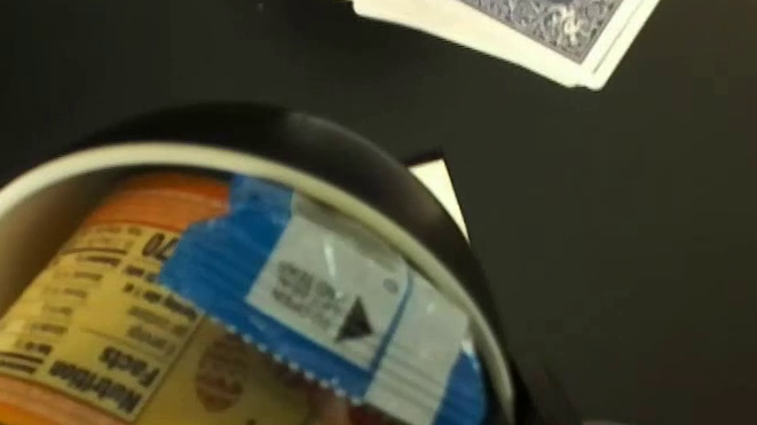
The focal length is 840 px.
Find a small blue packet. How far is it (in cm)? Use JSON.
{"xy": [280, 267], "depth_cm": 13.0}
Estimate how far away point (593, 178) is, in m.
0.324
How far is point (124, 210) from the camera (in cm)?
15.0
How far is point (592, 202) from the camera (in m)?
0.329
